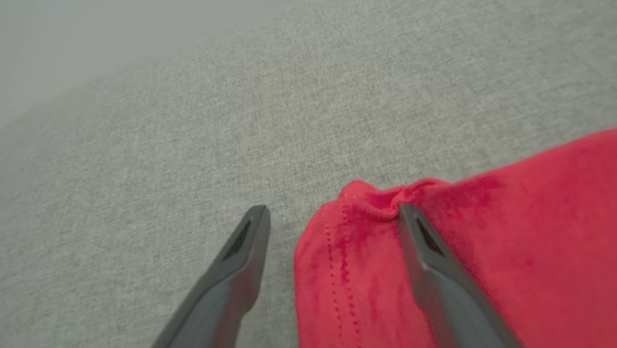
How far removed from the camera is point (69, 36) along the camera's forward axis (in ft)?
1.726

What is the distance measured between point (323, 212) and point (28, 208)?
0.561ft

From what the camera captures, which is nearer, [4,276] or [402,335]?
[402,335]

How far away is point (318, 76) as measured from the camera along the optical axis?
0.157 meters

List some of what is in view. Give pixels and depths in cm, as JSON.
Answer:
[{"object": "jersey", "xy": [576, 255], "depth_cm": 7.2}]

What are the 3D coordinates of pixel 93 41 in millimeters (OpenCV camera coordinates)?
(-338, -209, 535)

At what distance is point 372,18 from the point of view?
0.175m

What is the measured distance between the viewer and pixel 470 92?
11.8 cm

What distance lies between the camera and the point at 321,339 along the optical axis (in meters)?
0.084

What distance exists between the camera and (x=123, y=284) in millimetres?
122

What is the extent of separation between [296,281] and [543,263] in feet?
0.225

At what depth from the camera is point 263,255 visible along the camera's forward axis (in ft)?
0.313

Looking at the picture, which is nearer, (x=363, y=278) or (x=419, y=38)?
(x=363, y=278)

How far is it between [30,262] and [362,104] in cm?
16.6

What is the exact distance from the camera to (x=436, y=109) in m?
0.119

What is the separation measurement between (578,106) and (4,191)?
0.964 feet

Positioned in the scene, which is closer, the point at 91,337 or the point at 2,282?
the point at 91,337

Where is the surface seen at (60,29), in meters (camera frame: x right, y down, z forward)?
(-0.376, -0.220, 0.515)
